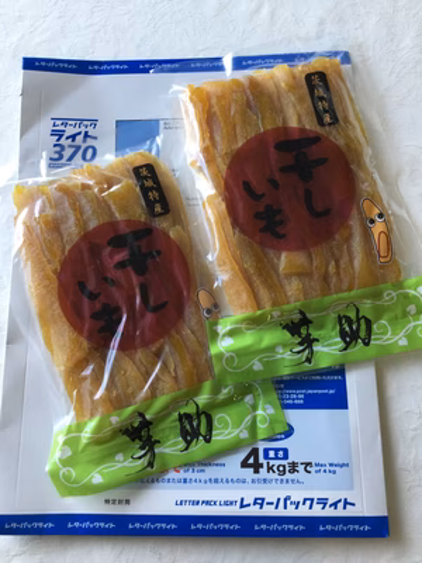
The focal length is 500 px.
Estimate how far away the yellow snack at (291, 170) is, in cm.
34.8
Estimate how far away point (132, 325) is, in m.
0.318
